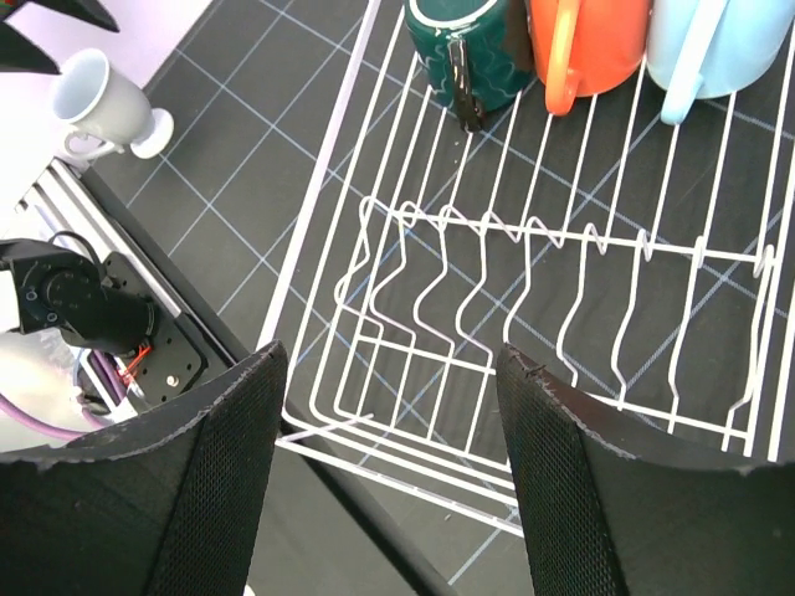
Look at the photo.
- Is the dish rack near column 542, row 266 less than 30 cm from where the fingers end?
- yes
